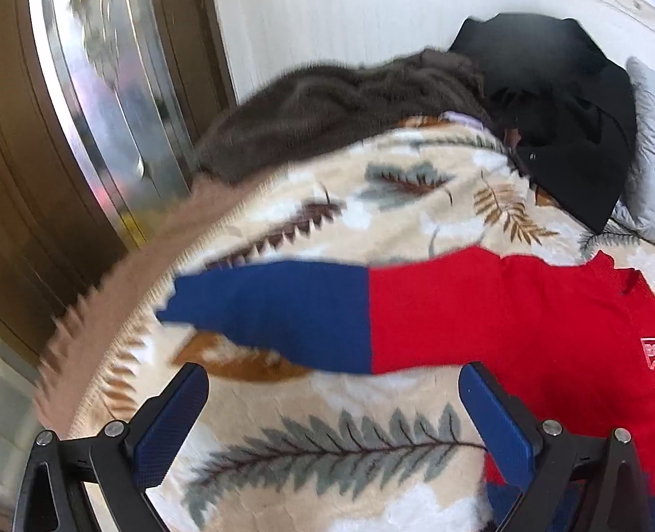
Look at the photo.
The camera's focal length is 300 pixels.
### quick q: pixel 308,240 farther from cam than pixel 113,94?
No

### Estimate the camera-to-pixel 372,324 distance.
Roughly 25 cm.

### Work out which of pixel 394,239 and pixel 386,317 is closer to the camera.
Pixel 386,317, by the look of it.

